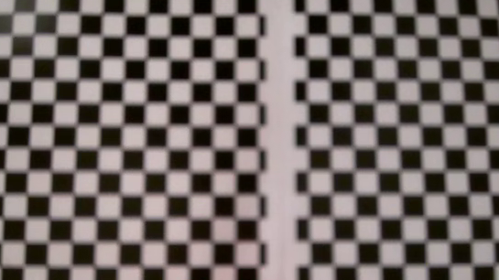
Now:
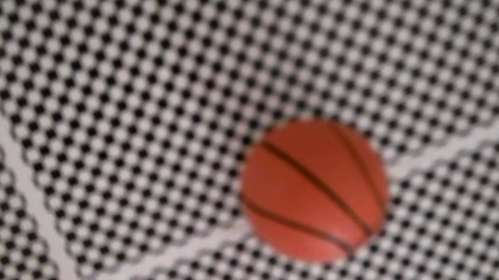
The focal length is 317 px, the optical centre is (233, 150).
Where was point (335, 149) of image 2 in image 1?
out of view
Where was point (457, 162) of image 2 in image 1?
out of view
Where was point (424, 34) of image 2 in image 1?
out of view
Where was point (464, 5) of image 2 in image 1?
out of view
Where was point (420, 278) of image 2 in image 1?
out of view
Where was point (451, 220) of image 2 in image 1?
out of view
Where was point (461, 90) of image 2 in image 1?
out of view
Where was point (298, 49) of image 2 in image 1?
out of view
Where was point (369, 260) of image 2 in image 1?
out of view
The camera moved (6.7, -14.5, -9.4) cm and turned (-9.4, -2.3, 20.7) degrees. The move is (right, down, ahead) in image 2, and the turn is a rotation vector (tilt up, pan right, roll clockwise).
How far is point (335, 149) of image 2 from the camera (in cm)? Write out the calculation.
Match in image 1: out of view, so can't triangulate
Depth ~ 11.9 cm
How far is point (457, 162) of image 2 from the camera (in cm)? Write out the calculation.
Match in image 1: out of view, so can't triangulate
Depth ~ 18.0 cm
